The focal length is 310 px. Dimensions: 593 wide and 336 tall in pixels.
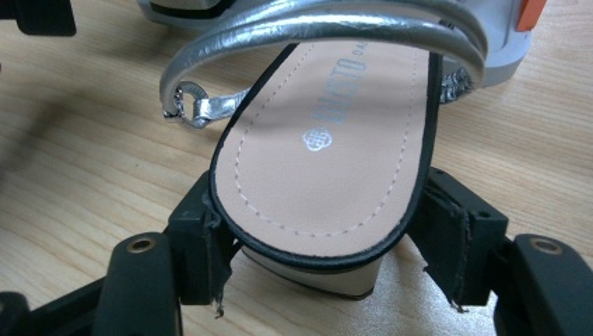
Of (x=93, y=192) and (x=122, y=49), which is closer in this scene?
(x=93, y=192)

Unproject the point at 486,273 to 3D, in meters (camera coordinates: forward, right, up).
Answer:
(0.066, 0.041, -0.023)

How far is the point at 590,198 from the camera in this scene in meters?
0.113

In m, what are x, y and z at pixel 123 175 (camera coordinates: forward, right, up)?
(0.143, -0.081, -0.004)

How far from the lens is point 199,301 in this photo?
67mm

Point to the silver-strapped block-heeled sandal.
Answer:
[329,140]

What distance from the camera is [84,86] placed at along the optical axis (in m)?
0.179

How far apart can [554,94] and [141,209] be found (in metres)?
0.193

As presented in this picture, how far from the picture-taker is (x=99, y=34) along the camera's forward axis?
20.5 cm

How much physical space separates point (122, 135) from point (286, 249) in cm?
13.5

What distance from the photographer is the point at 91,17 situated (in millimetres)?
217

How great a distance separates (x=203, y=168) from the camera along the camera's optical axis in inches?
5.49

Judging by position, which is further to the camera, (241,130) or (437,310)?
(437,310)

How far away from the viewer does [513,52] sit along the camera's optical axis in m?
0.139

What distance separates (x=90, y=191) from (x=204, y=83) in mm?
78

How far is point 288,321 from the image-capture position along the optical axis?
0.104 metres

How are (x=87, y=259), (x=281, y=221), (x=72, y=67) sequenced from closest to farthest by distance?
(x=281, y=221), (x=87, y=259), (x=72, y=67)

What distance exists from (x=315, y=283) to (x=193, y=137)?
91mm
